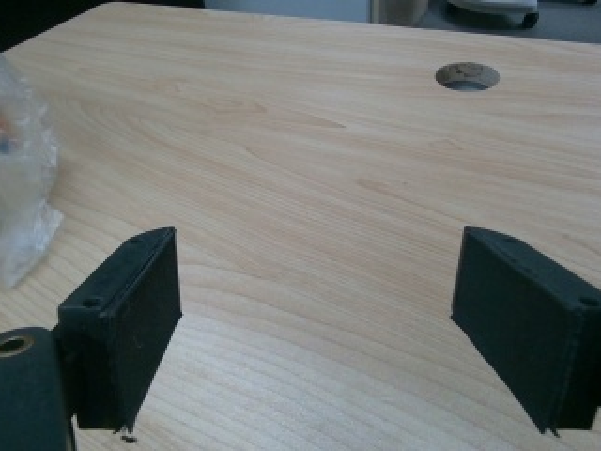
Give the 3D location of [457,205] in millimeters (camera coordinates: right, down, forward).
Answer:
(90, -11, 239)

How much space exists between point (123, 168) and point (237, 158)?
0.292ft

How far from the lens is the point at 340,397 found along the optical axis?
172 mm

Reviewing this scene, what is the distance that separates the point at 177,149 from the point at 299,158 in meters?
0.098

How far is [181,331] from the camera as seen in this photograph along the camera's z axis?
0.201 metres

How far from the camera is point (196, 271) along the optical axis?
0.742 feet

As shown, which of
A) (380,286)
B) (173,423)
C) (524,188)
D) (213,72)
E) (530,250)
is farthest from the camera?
(213,72)

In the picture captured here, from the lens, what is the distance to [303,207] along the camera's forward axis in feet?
0.827

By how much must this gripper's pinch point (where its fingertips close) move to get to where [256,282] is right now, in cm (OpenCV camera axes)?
(-2.7, 2.2, 10.4)

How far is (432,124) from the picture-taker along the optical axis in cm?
29.6

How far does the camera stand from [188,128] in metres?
0.329

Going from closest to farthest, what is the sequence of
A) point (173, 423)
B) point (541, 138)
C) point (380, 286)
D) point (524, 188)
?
1. point (173, 423)
2. point (380, 286)
3. point (524, 188)
4. point (541, 138)

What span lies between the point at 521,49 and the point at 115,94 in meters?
0.372

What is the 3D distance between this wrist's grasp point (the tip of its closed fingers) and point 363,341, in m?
0.091

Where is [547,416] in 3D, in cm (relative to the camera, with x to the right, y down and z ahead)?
(4.4, 3.4, 7.3)

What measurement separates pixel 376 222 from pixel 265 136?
0.120 m

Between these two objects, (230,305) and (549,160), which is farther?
(549,160)

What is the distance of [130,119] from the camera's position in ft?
1.153

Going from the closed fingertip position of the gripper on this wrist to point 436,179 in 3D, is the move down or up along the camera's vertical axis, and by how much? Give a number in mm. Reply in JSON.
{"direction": "up", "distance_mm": 37}

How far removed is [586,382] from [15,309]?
0.847 feet

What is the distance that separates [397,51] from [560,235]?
239 mm

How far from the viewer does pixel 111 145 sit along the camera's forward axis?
0.325m

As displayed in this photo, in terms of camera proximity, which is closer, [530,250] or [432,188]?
[530,250]

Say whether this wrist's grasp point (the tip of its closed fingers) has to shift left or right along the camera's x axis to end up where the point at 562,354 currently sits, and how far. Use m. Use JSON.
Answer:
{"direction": "right", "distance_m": 0.040}

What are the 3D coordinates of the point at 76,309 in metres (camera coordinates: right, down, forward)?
(-0.036, 0.014, 0.064)

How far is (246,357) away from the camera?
0.188m

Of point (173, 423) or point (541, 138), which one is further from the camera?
point (541, 138)
